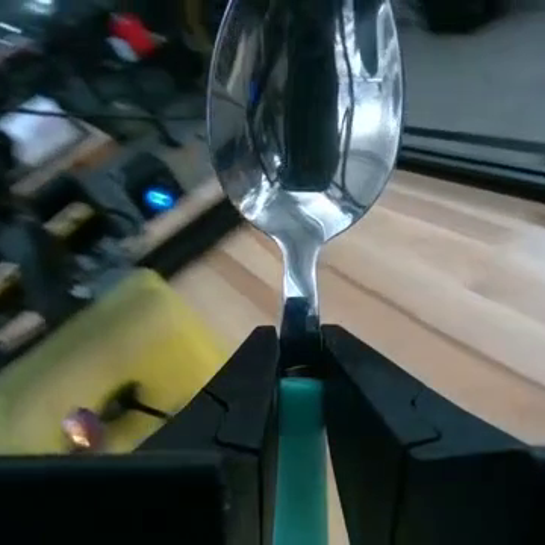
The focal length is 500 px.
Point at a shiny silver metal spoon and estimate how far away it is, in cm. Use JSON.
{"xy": [305, 99], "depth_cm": 9.7}
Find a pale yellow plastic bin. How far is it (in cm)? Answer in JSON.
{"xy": [137, 339], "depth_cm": 48.7}
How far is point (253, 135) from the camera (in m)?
0.101
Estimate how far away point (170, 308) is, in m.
0.504
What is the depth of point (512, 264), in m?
0.345
